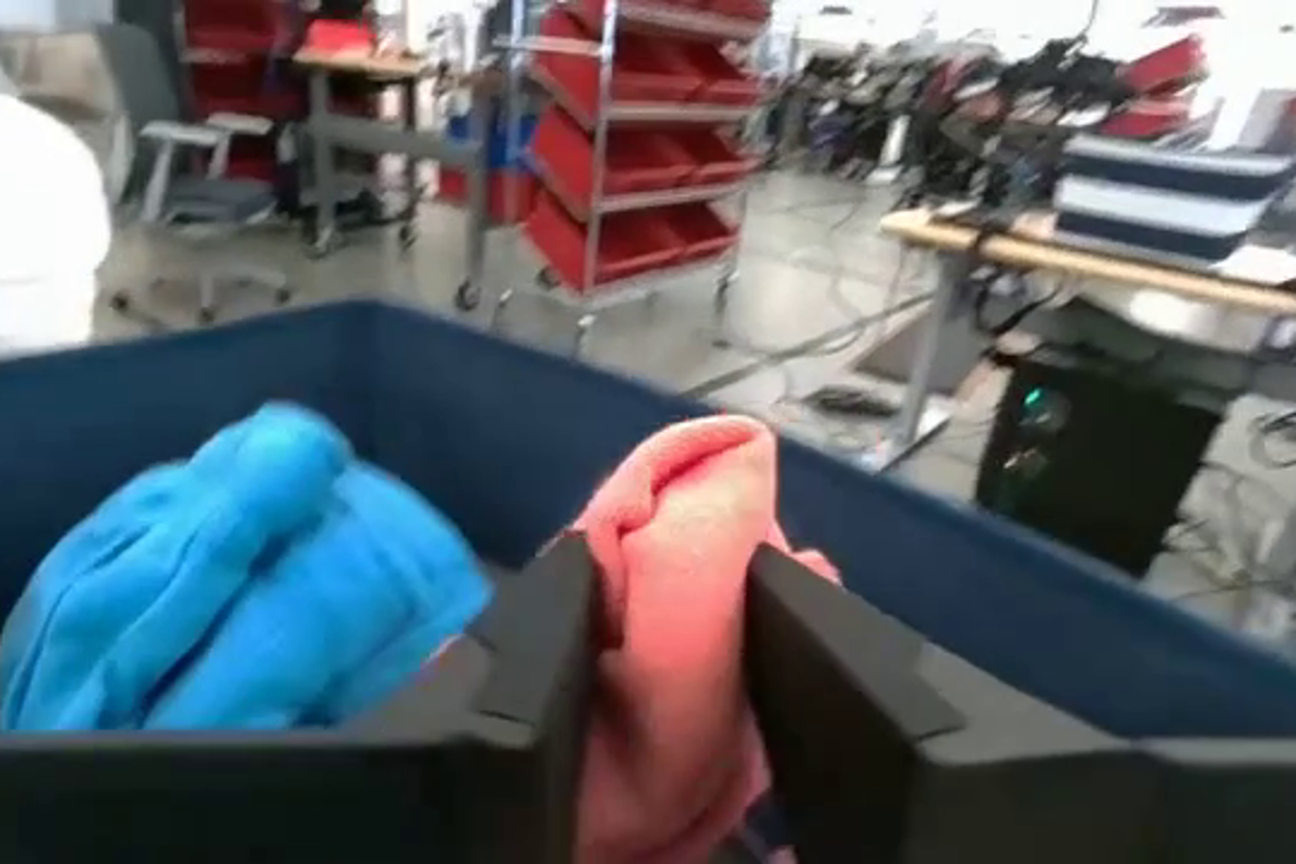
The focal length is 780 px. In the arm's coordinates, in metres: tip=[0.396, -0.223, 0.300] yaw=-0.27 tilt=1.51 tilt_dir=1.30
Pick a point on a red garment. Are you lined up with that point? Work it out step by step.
Red garment: pixel (680, 577)
Spot straight below the gripper: (671, 569)
Gap right in the image ≈ 0.000 m
Gap up in the image ≈ -0.011 m
Image right, in the arm's axes = (cos(yaw), sin(yaw)) = (cos(-0.27), sin(-0.27)) = (0.964, -0.267)
Image up, in the arm's axes = (-sin(yaw), cos(yaw)) = (0.267, 0.964)
Move = gap right · image right + gap up · image up = 0.000 · (0.964, -0.267) + (-0.011) · (0.267, 0.964) = (-0.003, -0.011) m
New position = tip + move = (0.396, -0.223) + (-0.003, -0.011) = (0.393, -0.234) m
Distance to move = √((-0.003)² + (-0.011)²) = 0.011 m
Lined up (within 0.02 m)? 0.011 < 0.02, so yes
